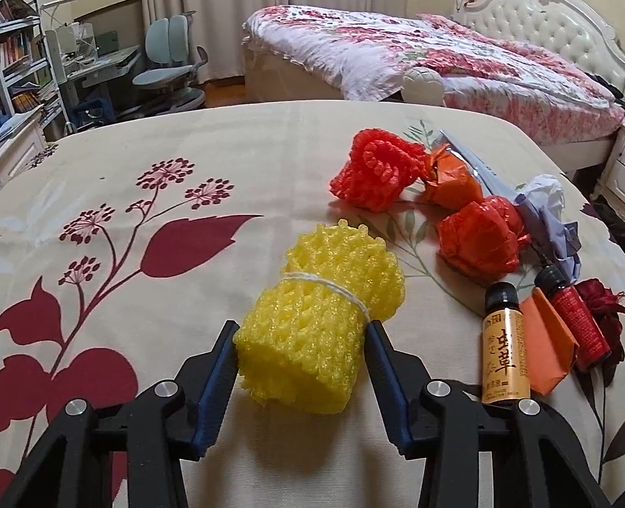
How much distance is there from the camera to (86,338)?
14.2cm

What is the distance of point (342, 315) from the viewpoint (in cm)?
10.3

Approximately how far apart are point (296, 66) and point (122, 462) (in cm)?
111.2

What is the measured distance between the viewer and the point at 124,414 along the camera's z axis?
63mm

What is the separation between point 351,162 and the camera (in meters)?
0.180

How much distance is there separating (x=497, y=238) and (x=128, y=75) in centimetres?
285.3

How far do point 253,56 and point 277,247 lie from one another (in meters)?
1.999

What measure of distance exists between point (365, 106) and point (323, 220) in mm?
235

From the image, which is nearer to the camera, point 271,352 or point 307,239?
point 271,352

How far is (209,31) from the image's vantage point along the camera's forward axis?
2080mm

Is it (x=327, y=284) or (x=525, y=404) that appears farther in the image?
(x=327, y=284)

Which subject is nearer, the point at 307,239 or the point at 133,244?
the point at 307,239

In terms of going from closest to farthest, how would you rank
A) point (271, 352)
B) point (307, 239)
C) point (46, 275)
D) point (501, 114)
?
point (271, 352), point (307, 239), point (46, 275), point (501, 114)

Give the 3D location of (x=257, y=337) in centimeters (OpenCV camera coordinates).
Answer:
(-1.7, 2.6, 9.4)

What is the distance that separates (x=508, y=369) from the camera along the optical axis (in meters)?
0.111

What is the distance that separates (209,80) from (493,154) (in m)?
2.829

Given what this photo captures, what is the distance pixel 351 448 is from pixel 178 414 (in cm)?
7.9

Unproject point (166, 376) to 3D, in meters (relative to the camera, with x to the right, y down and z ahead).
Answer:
(-0.070, 0.059, 0.132)

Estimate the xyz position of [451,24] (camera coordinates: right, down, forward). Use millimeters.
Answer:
(1081, -1749, 1770)

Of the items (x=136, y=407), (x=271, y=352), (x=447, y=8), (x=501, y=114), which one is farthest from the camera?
(x=447, y=8)

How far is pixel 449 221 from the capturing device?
0.169m

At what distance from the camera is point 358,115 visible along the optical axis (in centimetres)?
34.2

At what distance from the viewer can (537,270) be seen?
6.94 inches
